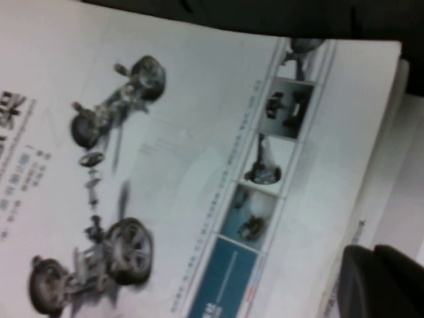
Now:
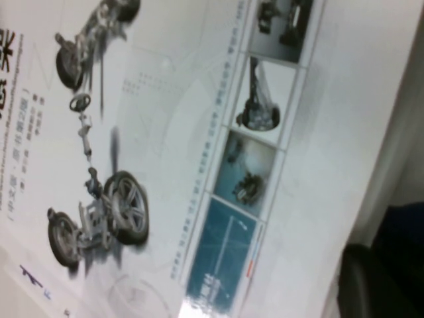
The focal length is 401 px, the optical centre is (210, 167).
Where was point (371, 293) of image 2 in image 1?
on the gripper
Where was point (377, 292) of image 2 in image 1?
on the gripper
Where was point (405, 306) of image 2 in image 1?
on the gripper
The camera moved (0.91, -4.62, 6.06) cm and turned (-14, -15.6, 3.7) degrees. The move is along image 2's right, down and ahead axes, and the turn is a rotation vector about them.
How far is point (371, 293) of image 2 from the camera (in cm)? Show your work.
In image 1: it moves with the camera, so can't triangulate
Depth ~ 8.9 cm
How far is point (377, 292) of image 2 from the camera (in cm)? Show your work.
In image 1: it moves with the camera, so can't triangulate
Depth ~ 8.9 cm
